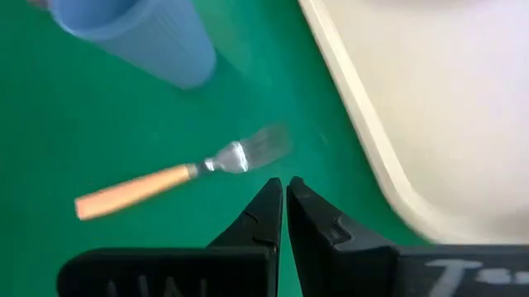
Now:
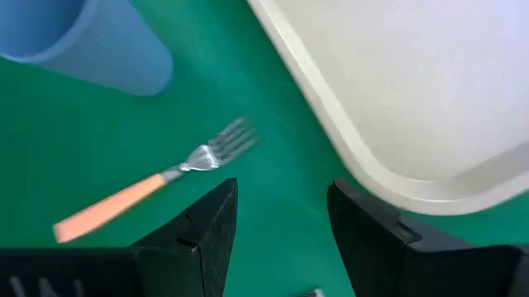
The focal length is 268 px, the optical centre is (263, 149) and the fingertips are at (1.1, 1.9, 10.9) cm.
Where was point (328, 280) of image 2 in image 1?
out of view
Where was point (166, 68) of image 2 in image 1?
[208, 65]
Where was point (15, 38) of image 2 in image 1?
[76, 14]
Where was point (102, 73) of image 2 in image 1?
[149, 59]
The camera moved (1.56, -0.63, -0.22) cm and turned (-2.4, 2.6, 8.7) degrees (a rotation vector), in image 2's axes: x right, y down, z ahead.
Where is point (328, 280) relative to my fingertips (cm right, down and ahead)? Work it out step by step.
Match in image 1: out of view, so can't triangulate
Depth by eye ~ 19.9 cm
Right of the camera = (x - centre x) * depth / focal length = (328 - 263) * 19.9 / 268 = 4.8 cm
Down from the camera = (y - centre y) * depth / focal length = (280 - 149) * 19.9 / 268 = 9.7 cm
From the fingertips = (right, down, depth) - fingertips = (4.8, 9.7, 19.9) - (1.1, 1.9, 10.9) = (3.7, 7.8, 9.0) cm
Between the fingers? no
